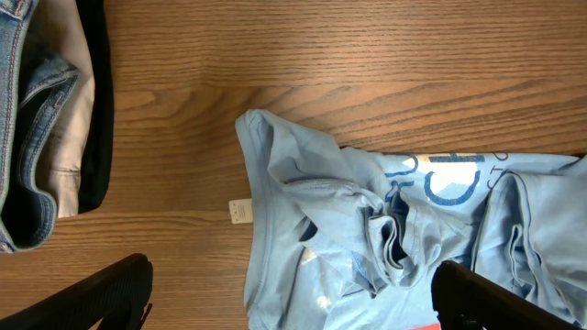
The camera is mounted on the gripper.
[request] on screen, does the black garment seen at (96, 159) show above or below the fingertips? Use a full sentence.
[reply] The black garment seen at (96, 159) appears above the fingertips in the photo.
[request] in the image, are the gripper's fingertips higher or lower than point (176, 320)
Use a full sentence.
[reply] In the image, the gripper's fingertips appear higher than point (176, 320).
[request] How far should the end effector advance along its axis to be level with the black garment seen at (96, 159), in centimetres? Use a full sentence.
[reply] The remaining forward travel before the fingers are even with the black garment seen at (96, 159) is 17.9 cm.
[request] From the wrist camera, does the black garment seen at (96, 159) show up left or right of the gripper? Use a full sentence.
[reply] The side of the gripper that the black garment seen at (96, 159) is on is the left.
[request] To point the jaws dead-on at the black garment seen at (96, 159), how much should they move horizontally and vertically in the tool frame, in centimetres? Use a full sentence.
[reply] In the tool frame, pointing the fingers straight at the black garment seen at (96, 159) calls for a shift of 18.4 cm to the left and 4.4 cm down.
